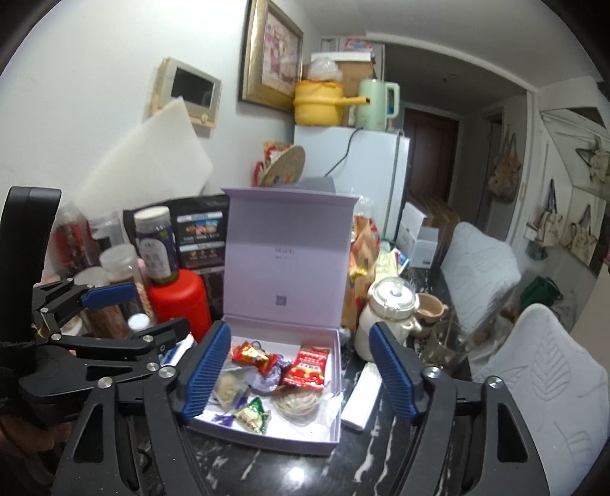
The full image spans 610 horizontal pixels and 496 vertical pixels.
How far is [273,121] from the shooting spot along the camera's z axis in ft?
2.98

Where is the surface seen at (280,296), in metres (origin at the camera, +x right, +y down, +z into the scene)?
(-0.035, 0.065, 0.420)

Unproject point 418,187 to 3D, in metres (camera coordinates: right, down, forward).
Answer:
(1.910, -1.172, 3.346)

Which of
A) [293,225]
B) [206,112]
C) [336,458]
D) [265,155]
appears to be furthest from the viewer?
[265,155]

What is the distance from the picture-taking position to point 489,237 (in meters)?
0.60

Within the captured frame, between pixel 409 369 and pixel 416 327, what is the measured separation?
1.192 ft

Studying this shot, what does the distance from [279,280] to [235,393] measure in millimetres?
211

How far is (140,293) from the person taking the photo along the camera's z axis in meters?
0.28

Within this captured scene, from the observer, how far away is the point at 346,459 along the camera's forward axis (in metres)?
0.24

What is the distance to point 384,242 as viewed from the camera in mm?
877

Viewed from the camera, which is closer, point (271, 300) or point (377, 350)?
point (377, 350)

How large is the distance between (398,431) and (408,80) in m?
2.94

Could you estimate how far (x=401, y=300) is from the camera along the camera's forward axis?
0.35 m

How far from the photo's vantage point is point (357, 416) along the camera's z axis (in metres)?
0.29

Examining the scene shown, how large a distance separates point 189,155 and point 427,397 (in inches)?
25.02

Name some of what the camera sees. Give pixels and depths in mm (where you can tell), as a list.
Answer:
- coiled mat (296, 405): 306 mm
- green packet (252, 414): 291 mm
- lilac box (335, 381): 332 mm
- white strip (362, 397): 326 mm
- box lid (286, 260): 413 mm
- dark marbled table (290, 469)

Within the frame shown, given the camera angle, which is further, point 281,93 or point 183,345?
point 281,93

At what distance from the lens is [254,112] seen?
2.479 ft
